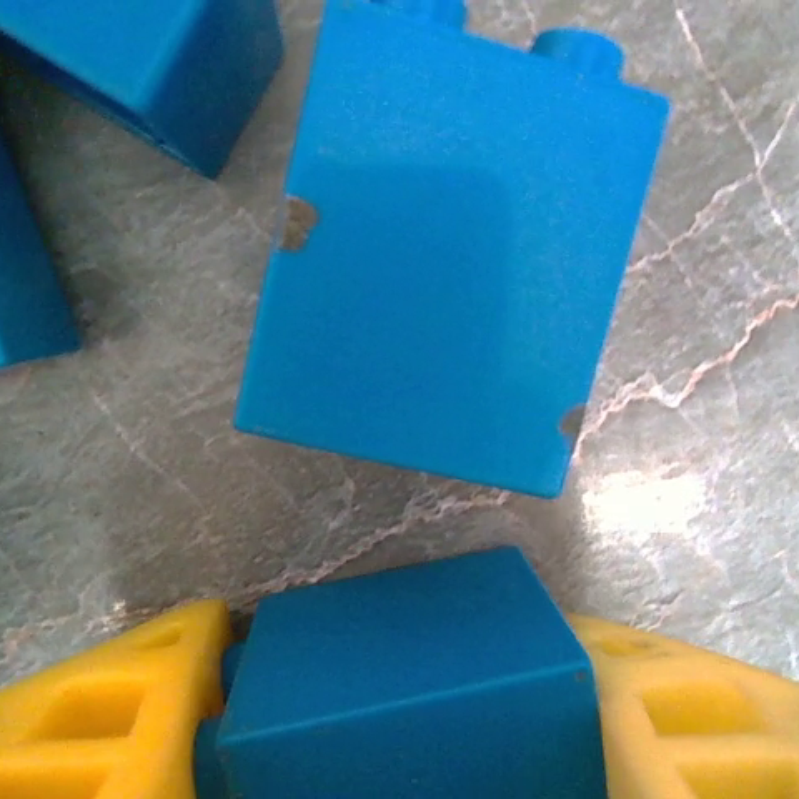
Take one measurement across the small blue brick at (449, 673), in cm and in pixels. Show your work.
Actual size ≈ 3.8 cm
Edges: (233, 673), (593, 673)
Size in pixels = 593 - 233 = 360 px
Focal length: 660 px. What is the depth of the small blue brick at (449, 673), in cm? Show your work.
Distance = focal length * actual size / size in pixels = 660 * 3.8 / 360 = 7.0 cm
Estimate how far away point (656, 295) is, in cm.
9.3
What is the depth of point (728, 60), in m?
0.09
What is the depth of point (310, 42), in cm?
8.3
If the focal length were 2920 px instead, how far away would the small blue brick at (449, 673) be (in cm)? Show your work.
Distance = focal length * actual size / size in pixels = 2920 * 3.8 / 360 = 30.8 cm
